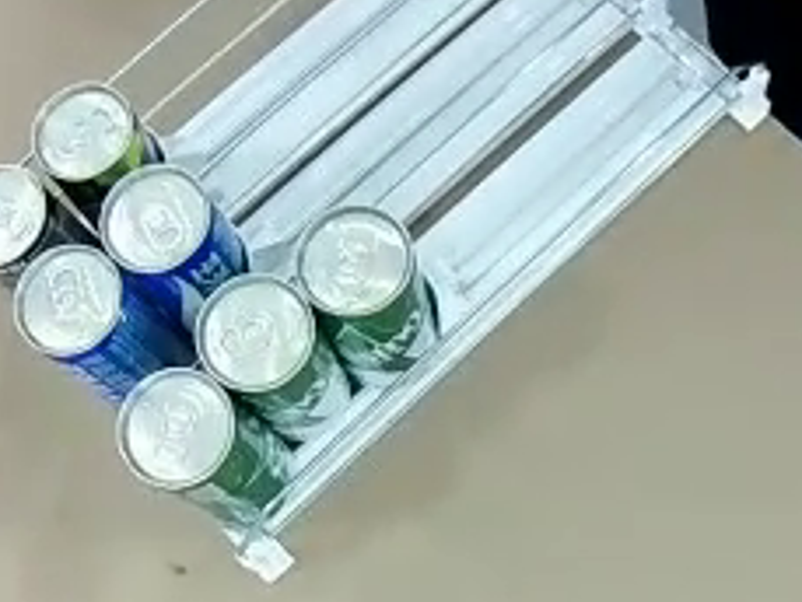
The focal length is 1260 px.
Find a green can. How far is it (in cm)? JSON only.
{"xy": [362, 278], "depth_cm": 53.3}
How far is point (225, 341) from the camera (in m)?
0.53
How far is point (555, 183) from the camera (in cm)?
68.7
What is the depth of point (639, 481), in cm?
64.6
